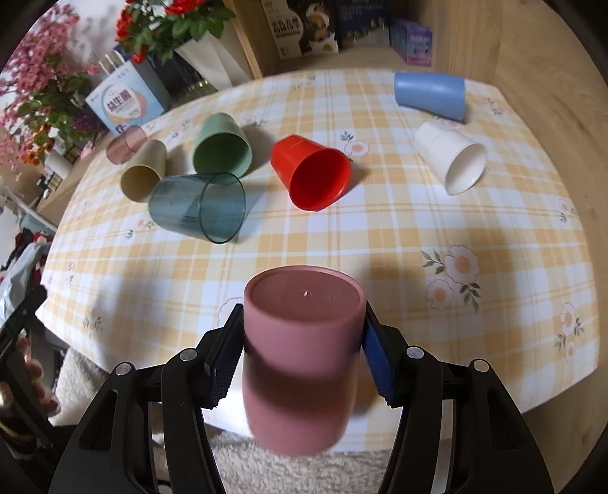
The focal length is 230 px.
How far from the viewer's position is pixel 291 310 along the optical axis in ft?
0.302

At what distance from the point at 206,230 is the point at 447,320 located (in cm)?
22.9

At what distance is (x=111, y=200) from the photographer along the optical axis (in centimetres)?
35.7

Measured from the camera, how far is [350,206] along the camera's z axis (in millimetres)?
227

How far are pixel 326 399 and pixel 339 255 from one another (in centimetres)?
13.6

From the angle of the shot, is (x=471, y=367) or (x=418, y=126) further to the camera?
(x=418, y=126)

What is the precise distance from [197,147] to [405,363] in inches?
10.46

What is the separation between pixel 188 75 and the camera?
564mm

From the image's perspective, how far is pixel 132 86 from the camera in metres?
0.428

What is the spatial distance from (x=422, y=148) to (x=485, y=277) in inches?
5.73

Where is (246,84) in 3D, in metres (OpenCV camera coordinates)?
(-0.120, -0.369, 0.412)

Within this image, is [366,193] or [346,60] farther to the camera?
[346,60]

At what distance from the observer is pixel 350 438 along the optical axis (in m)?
0.138

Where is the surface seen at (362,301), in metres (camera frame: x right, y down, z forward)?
(0.028, 0.021, 0.100)

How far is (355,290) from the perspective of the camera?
0.107 m

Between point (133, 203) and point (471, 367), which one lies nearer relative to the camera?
point (471, 367)

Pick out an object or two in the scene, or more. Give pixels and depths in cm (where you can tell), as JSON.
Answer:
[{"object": "pink cup", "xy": [300, 342], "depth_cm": 8.4}, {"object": "shaggy rug", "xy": [266, 467]}]

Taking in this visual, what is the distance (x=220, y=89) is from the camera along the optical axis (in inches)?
18.22
